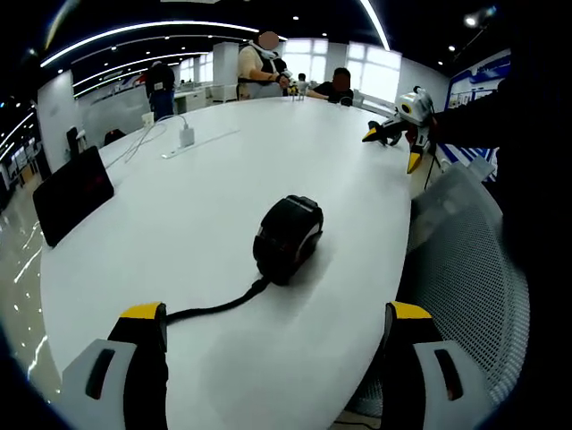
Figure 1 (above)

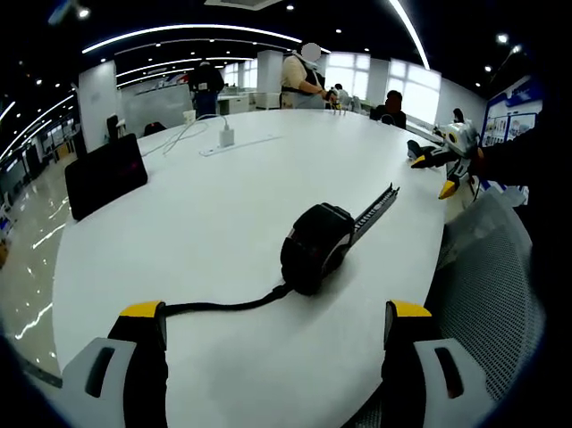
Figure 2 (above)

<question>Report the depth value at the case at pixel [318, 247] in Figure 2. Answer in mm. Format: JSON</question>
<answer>{"estimate_mm": 157}</answer>
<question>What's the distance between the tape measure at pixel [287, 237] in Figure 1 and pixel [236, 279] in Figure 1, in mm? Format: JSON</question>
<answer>{"estimate_mm": 91}</answer>
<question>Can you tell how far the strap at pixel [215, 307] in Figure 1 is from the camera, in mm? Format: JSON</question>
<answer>{"estimate_mm": 177}</answer>
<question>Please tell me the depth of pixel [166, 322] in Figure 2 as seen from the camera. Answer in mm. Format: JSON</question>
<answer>{"estimate_mm": 152}</answer>
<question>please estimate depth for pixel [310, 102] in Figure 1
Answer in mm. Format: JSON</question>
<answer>{"estimate_mm": 1339}</answer>
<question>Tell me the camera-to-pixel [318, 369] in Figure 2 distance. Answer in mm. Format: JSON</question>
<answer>{"estimate_mm": 132}</answer>
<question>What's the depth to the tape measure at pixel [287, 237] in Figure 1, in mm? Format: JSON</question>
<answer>{"estimate_mm": 167}</answer>
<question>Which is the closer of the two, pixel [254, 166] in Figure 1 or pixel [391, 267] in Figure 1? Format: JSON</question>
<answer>{"estimate": "pixel [391, 267] in Figure 1"}</answer>
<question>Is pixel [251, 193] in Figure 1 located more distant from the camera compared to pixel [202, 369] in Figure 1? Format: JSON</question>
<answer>{"estimate": true}</answer>
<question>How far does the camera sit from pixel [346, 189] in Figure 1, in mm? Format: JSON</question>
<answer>{"estimate_mm": 378}</answer>
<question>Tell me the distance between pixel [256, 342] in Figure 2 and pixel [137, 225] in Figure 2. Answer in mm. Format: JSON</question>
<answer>{"estimate_mm": 274}</answer>
